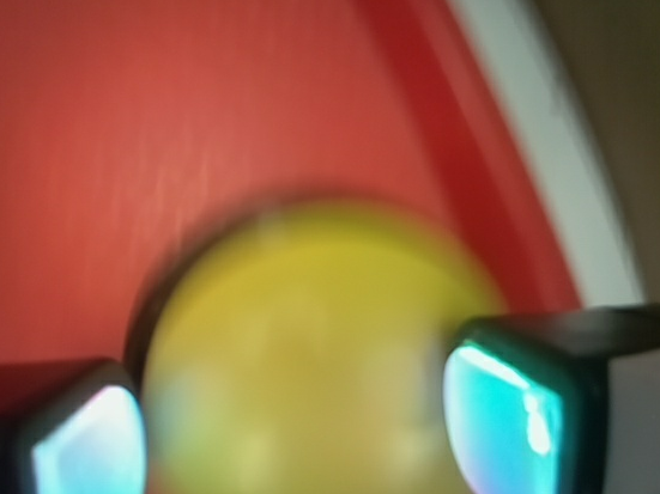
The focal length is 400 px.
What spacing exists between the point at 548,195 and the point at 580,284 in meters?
0.03

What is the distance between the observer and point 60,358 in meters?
0.09

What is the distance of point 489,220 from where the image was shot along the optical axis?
11.2 centimetres

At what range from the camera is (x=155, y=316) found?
100mm

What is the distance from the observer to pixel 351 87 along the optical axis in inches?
4.46

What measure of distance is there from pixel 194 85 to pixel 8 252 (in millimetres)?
66

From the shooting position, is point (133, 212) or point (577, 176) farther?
point (577, 176)

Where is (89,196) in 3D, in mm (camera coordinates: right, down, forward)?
(-62, -13, 96)

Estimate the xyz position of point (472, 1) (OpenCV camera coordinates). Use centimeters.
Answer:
(4.7, -8.0, 12.7)

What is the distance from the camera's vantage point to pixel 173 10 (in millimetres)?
101

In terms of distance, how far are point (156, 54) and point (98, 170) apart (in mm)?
35

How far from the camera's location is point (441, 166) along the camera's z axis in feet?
0.38

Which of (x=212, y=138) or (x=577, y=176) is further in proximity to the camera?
(x=577, y=176)

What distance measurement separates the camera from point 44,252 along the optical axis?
0.305ft

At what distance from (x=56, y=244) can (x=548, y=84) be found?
0.521 ft

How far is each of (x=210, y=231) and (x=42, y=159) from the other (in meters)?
0.05

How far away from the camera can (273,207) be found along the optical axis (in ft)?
0.35

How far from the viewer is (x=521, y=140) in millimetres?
131

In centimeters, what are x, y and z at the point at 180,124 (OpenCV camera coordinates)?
(-4.0, -3.3, 10.1)

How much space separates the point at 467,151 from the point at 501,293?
4.2 centimetres

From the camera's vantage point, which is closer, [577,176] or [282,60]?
[282,60]
